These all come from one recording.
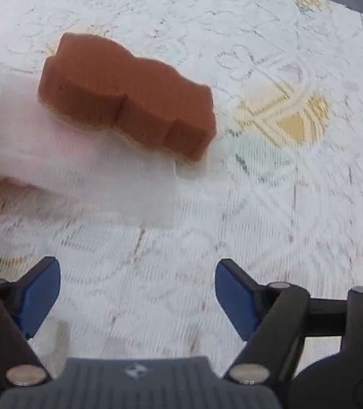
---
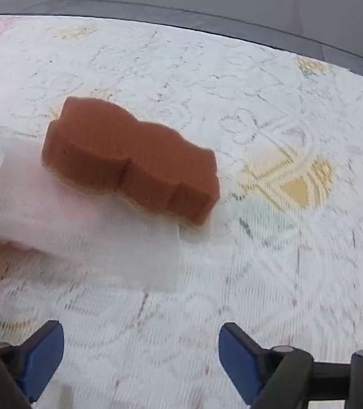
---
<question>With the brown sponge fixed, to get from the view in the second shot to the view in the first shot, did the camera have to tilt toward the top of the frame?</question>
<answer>No.</answer>
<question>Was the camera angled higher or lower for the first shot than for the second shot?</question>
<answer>Lower.</answer>
